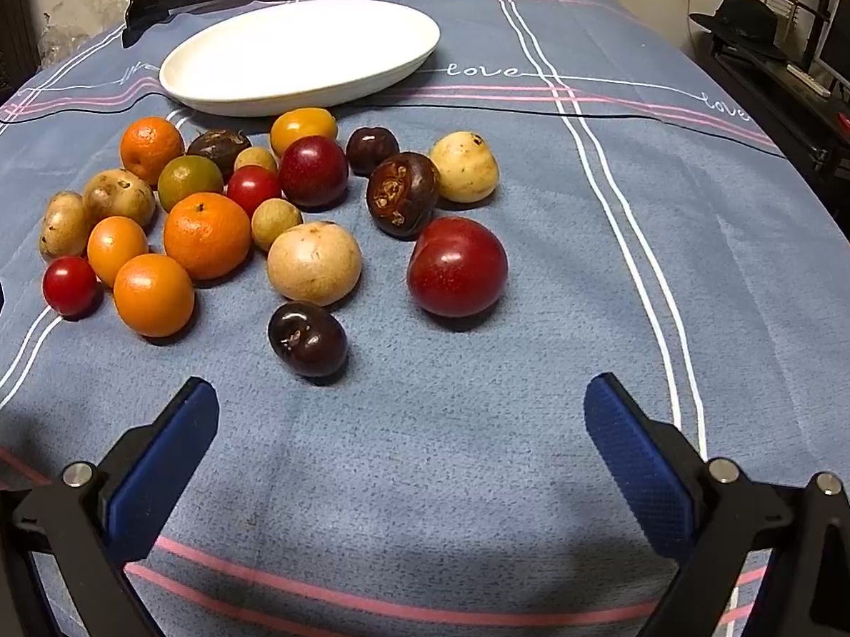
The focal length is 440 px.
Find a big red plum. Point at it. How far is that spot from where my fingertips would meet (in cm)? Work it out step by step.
Where the fingertips would meet: at (407, 375), depth ≈ 12.9 cm
Big red plum: at (457, 266), depth ≈ 16.6 cm
Forward = object depth − fingertip depth = 16.6 − 12.9 = 3.7 cm
Right of the fingertips ≈ 1.9 cm
Down from the fingertips ≈ -3.2 cm
Straight-line distance = √(forward² + right² + down²) = √(3.7² + 1.9² + (-3.2)²) = 5.2 cm
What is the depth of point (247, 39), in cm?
41.3
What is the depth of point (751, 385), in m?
0.151
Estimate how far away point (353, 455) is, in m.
0.143
